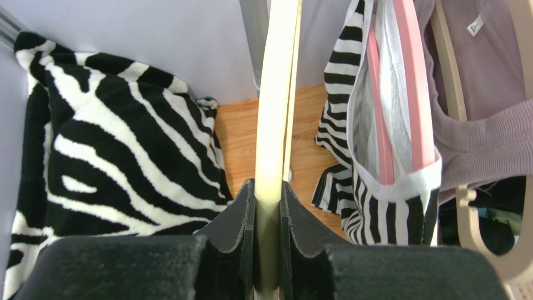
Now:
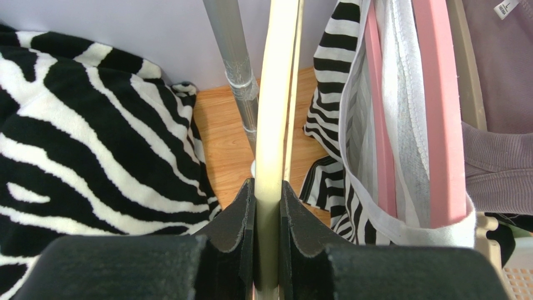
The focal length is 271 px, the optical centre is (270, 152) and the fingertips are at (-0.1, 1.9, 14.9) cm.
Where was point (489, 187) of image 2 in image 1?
[466, 164]
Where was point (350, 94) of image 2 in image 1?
[356, 102]
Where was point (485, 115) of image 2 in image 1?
[466, 111]
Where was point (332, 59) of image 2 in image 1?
[340, 73]
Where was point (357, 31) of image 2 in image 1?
[360, 49]
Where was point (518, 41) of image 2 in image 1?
[487, 52]
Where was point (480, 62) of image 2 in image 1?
[461, 70]
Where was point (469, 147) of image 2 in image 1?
[453, 136]
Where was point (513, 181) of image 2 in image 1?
[481, 155]
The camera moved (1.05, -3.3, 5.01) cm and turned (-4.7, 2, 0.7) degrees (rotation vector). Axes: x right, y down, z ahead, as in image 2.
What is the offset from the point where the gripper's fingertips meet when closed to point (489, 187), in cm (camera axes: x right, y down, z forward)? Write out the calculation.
Same point in image 1: (466, 164)
Lens distortion: small
Without the rotation = (466, 164) rotated by (4.7, -2, -0.7) degrees = (452, 139)
Disparity in y = 139 - 187 = -48 px
Pixels from centre = 139 - 152 = -13 px
Depth = (focal length * move down - pixels from centre * move ahead) / disparity = (271 * (-3.3) - (-13) * 5.01) / (-48) = (-894.3 - (-65.13)) / (-48) = -829.17 / (-48) = 17.3 cm
Right of the camera: about 14.2 cm
Down from the camera: about 2.3 cm
Offset = (right, down, depth) - fingertips = (14.2, 2.3, 17.3) - (-0.1, 1.9, 14.9) = (14.3, 0.4, 2.4) cm
Between the fingers? no
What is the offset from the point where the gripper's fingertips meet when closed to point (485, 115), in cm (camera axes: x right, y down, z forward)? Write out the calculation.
Same point in image 1: (466, 111)
Lens distortion: small
Without the rotation = (466, 111) rotated by (4.7, -2, -0.7) degrees = (454, 87)
Disparity in x = 454 - 485 = -31 px
Pixels from centre = 454 - 270 = 184 px
Depth = (focal length * move right - pixels from centre * move ahead) / disparity = (271 * 1.05 - 184 * 5.01) / (-31) = (284.55 - 921.84) / (-31) = -637.29 / (-31) = 20.6 cm
Right of the camera: about 16.6 cm
Down from the camera: about -2.8 cm
Offset = (right, down, depth) - fingertips = (16.6, -2.8, 20.6) - (-0.1, 1.9, 14.9) = (16.7, -4.7, 5.7) cm
Between the fingers? no
